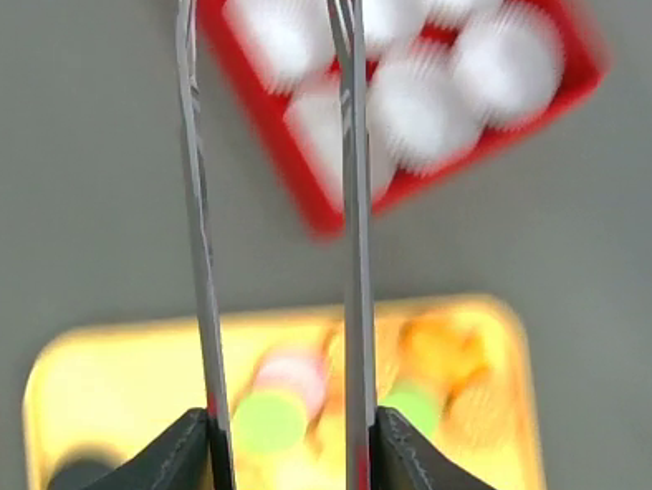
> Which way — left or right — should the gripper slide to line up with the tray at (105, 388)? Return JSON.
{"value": "left"}
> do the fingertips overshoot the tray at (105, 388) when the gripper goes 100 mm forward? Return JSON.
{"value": false}
